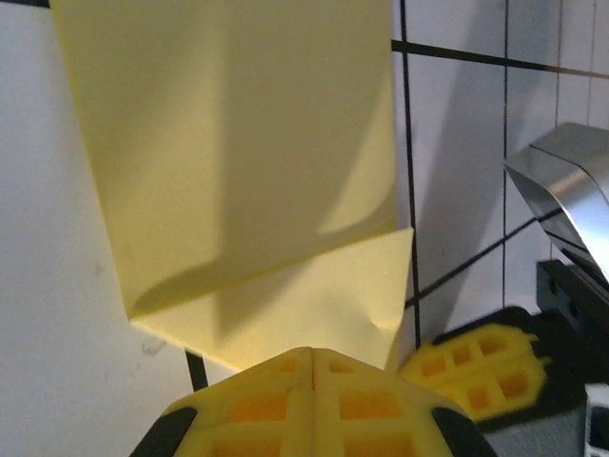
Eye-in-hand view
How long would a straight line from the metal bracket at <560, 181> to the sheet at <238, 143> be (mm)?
About 86 mm.

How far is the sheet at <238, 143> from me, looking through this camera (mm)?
About 94 mm.

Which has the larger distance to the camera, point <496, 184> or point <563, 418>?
Point <496, 184>.

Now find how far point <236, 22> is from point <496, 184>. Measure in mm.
About 174 mm.

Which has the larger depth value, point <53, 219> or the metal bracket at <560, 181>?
The metal bracket at <560, 181>.

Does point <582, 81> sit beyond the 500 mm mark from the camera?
Nope.

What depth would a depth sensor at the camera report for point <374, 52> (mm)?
About 127 mm.

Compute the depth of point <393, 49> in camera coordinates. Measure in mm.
About 134 mm.

